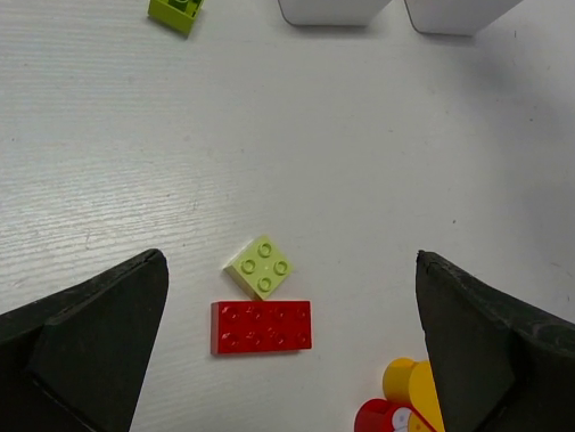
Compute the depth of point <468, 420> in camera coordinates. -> 9.8 centimeters
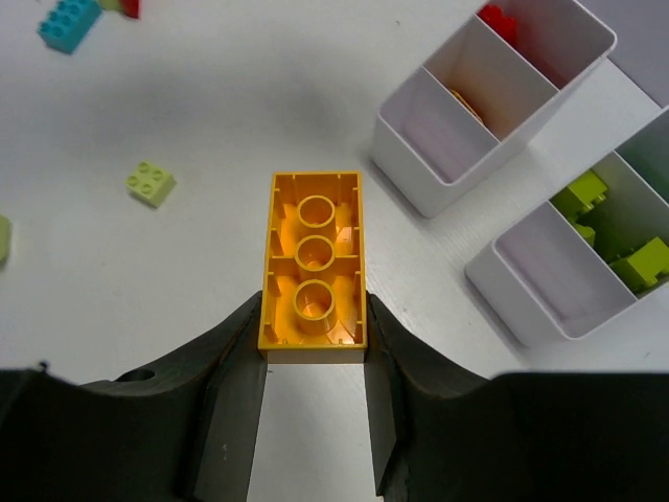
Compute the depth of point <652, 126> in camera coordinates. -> 29.1 centimeters
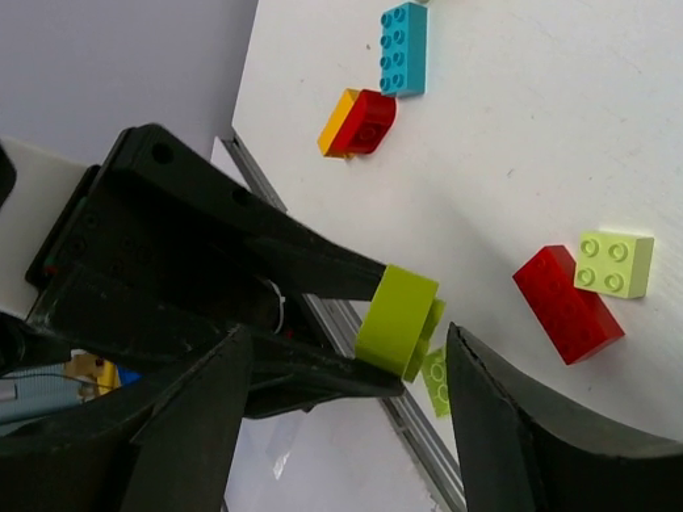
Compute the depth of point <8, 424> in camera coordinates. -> 87.7 centimeters
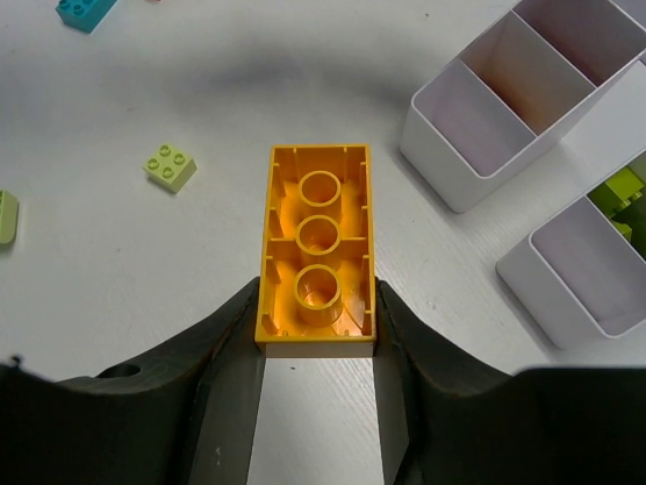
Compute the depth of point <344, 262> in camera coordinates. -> 13.8 centimeters
